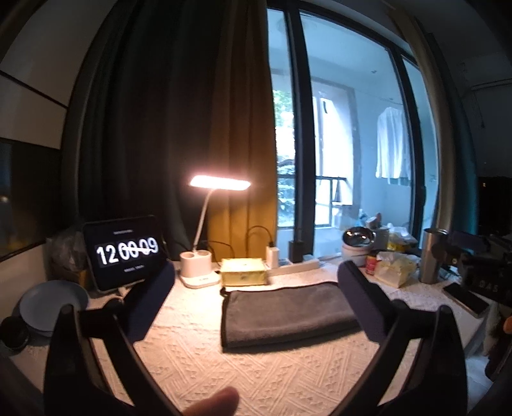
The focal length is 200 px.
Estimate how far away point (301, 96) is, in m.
0.71
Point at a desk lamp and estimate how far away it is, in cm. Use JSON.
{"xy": [196, 273], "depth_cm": 50.6}
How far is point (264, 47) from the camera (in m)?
0.52
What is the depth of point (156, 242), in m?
0.52
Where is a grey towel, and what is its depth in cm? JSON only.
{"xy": [285, 314], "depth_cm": 35.2}
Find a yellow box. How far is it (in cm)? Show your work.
Position in the image: (237, 272)
Edge pixels: (220, 272), (266, 271)
Apparent size = √((266 - 220)² + (272 - 271)²) = 46 px
Real size ≈ 12.0 cm
Distance = focal length × real size / apparent size = 200 × 12.0 / 46 = 52.2 cm
